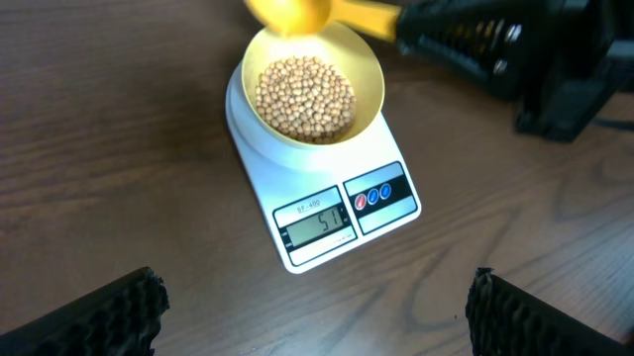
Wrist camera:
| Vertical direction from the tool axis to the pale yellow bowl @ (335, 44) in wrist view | up |
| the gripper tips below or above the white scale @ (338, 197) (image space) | below |
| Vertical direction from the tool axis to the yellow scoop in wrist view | up |
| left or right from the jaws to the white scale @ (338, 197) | right |
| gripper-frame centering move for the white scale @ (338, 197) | right 1.8 centimeters / down 7.9 centimeters |
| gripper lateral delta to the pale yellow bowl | right 1.5 centimeters |
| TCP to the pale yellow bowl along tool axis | 24.9 centimeters |
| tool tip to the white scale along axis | 19.7 centimeters |
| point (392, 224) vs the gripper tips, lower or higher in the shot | higher |
